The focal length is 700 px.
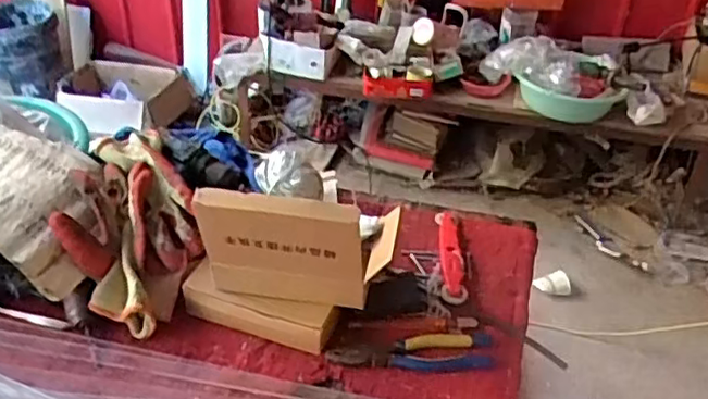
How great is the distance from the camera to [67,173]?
0.932m

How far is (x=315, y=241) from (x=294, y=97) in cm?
221.1

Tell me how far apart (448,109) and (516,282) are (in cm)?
170.4

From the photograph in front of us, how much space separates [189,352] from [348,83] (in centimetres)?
185.3

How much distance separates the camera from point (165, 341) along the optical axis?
86.3 cm

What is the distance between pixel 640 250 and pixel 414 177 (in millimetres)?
895

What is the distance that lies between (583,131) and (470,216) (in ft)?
5.217

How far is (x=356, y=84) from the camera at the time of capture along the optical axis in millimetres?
2563

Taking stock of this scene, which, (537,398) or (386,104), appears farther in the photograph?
(386,104)

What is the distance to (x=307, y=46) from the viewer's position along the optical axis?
2.606 metres

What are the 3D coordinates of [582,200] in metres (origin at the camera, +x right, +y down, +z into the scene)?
(0.888, 0.004, 2.692)

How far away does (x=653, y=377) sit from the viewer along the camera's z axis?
189.4 cm

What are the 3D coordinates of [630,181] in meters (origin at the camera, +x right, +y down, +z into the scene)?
(1.112, -0.075, 2.781)

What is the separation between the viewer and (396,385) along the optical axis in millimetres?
809

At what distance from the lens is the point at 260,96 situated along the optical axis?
281.3 cm

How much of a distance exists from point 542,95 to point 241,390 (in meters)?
1.850

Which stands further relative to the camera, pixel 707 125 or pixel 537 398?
pixel 707 125

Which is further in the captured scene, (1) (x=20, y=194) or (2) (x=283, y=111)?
(2) (x=283, y=111)

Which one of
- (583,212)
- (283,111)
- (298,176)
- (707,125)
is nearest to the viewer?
(298,176)

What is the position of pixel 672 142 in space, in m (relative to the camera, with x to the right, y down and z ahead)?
(1.116, -0.198, 2.416)

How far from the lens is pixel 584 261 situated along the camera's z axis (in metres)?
2.321

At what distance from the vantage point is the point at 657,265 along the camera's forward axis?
2273 millimetres

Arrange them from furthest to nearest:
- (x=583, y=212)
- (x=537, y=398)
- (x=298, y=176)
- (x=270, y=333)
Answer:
(x=583, y=212)
(x=537, y=398)
(x=298, y=176)
(x=270, y=333)
